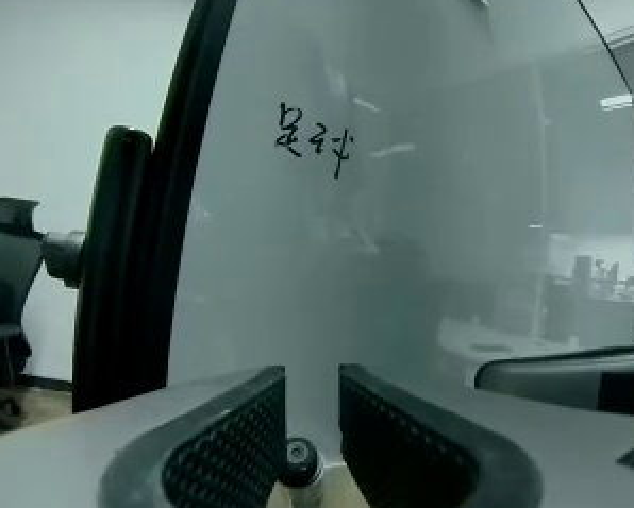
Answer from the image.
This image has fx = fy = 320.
Q: The spot at (418, 100) vs the spot at (279, 88): is the first one nearer the camera? Write 1 for yes and 0 for no.
A: 0
Q: So how far away from us is the spot at (584, 54) in this picture?
A: 423mm
Q: What's the camera's distance to the spot at (296, 211)?
A: 163mm
